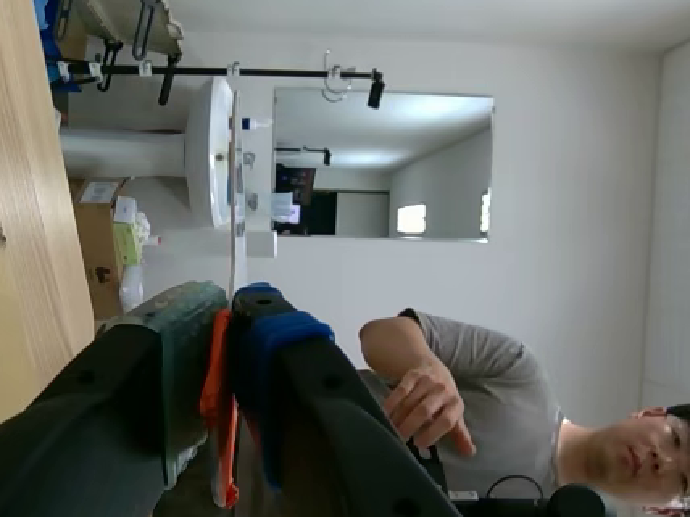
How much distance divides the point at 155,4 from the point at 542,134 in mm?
1552

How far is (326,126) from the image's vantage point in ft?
8.62

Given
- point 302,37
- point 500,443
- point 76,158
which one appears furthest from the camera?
point 302,37

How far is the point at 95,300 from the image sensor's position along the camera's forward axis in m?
2.12

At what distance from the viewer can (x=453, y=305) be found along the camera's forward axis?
2.61 metres

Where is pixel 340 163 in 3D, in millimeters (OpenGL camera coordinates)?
(-22, 398, -2686)

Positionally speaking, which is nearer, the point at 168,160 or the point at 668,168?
the point at 168,160

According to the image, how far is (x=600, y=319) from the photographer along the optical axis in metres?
2.66

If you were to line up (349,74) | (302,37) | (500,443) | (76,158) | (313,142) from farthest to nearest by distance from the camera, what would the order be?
1. (313,142)
2. (302,37)
3. (76,158)
4. (349,74)
5. (500,443)

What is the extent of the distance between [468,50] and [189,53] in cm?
107.9

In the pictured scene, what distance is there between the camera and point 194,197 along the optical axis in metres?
2.18

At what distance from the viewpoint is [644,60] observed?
260.1 centimetres

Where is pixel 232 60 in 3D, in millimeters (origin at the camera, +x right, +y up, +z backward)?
(-433, 763, -2428)

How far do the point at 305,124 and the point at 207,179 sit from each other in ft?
2.06

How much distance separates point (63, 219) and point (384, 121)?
218.4 centimetres

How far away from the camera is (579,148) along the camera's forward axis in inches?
102.49

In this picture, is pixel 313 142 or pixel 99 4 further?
pixel 313 142

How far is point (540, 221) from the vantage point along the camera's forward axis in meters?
2.61

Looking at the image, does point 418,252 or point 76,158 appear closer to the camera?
point 76,158

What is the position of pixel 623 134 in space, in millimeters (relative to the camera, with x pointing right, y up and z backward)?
(1096, 490, -2614)

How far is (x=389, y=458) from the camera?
73 millimetres

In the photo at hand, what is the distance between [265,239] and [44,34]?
0.93 m

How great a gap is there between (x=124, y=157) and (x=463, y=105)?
4.320 ft
